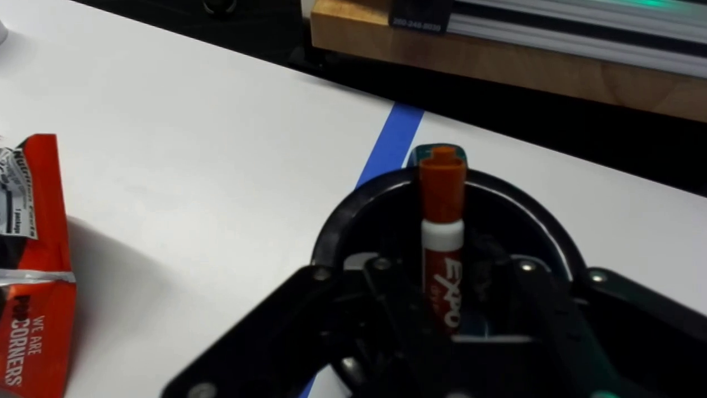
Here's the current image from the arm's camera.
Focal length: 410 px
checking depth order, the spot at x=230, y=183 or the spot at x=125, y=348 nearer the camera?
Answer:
spot at x=125, y=348
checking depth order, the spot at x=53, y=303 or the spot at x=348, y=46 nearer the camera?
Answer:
spot at x=53, y=303
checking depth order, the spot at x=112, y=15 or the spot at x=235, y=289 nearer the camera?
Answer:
spot at x=235, y=289
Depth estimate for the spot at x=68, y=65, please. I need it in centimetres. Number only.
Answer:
32.3
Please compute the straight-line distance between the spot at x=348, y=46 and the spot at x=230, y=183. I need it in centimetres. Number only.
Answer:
12.7
